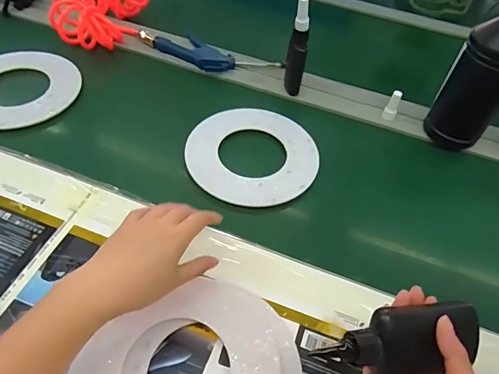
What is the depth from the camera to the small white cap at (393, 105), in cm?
65.0
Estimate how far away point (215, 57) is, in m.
0.709
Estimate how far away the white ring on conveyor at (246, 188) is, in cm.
57.6
